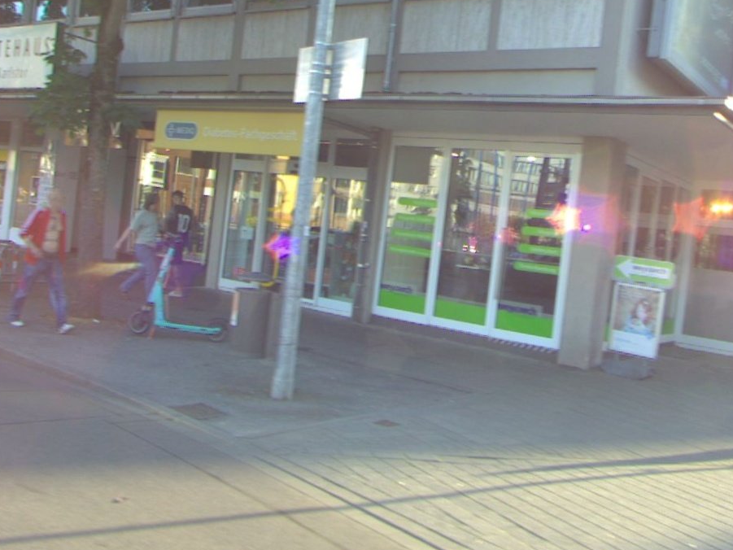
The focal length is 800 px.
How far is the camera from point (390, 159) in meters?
12.8

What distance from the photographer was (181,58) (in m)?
15.9

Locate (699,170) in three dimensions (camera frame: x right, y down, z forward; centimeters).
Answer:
(549, -165, 1298)

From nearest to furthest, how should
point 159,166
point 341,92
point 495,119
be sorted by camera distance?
point 341,92 → point 495,119 → point 159,166

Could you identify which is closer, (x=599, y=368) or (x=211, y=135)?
(x=599, y=368)

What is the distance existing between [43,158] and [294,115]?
9.13 metres

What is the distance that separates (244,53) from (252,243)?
3.46m

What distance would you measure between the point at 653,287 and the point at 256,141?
6.14 metres

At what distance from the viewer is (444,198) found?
1220 centimetres

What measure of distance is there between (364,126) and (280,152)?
147 centimetres

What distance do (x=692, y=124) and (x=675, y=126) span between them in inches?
11.1

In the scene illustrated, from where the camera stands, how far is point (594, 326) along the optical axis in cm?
1068

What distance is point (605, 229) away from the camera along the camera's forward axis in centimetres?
1063

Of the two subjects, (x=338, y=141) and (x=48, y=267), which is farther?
(x=338, y=141)

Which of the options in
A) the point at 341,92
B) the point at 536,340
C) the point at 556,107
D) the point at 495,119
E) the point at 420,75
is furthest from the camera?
the point at 420,75

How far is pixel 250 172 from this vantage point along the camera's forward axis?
14721mm

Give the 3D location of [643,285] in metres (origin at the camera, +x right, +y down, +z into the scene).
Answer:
(3.69, 0.14, 10.59)

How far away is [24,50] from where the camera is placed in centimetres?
1600

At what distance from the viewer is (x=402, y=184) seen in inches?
517

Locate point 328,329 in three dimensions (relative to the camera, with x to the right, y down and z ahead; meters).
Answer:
(-0.56, 0.77, 11.94)

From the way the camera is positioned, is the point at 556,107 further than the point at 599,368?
No

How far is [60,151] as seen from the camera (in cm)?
1830

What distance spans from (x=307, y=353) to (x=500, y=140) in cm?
428
